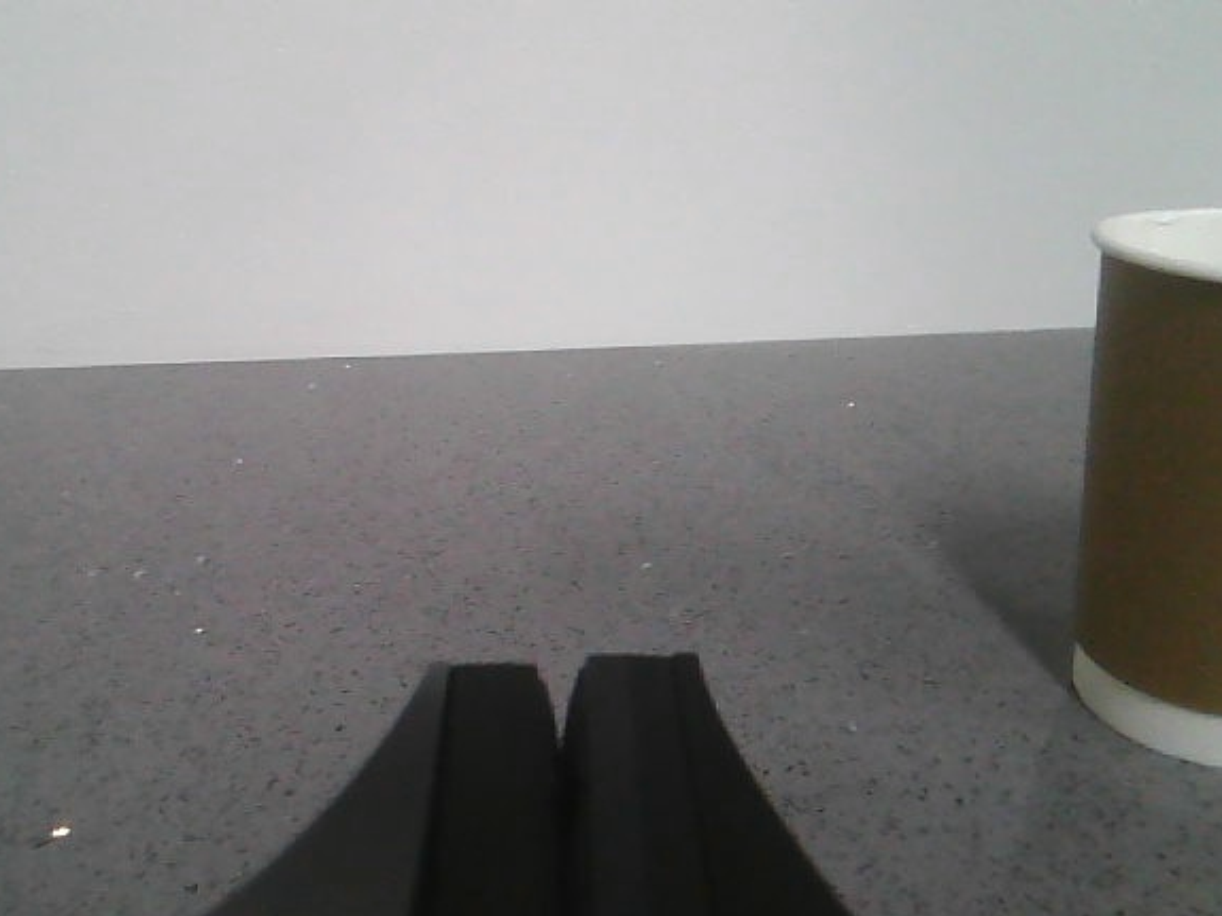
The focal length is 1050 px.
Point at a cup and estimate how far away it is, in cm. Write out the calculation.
Location: (1167, 670)
Edges: (1168, 211), (1168, 753)
Span in the image = 753 − 211 = 542 px
Physical span ≈ 15.0 cm
Depth = focal length × physical span / span in the image = 1050 × 15.0 / 542 = 29.1 cm
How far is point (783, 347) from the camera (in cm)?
64.4
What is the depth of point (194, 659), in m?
0.340
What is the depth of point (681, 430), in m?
0.523
